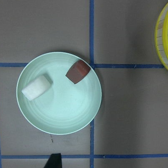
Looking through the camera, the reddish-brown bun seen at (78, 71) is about 422 mm away.
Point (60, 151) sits 514 mm from the camera.
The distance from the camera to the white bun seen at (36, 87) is 450 mm.
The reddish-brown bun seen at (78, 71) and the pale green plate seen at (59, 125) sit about 154 mm from each other.
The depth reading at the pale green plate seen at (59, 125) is 490 mm.
